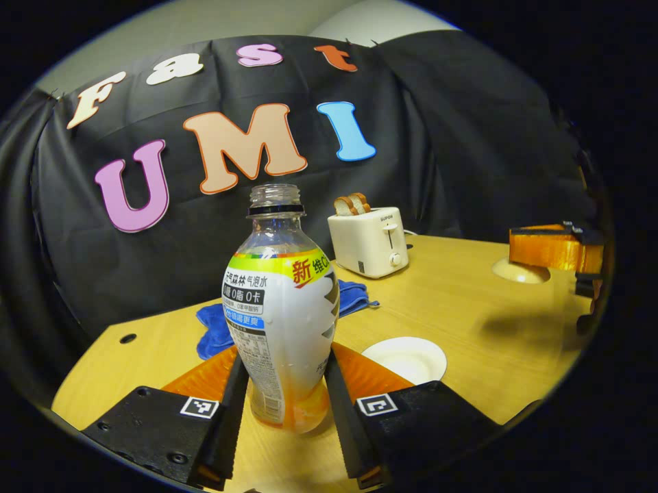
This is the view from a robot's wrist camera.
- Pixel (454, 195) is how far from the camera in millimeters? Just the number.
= 873
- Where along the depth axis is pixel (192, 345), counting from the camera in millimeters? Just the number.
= 316
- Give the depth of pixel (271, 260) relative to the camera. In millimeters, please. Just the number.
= 87
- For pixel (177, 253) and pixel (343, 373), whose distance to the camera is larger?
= pixel (177, 253)
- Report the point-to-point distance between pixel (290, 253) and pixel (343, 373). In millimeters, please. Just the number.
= 75
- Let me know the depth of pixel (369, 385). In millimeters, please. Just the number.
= 82
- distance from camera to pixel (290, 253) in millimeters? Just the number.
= 91
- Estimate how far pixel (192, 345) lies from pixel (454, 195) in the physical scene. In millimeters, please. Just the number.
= 1118
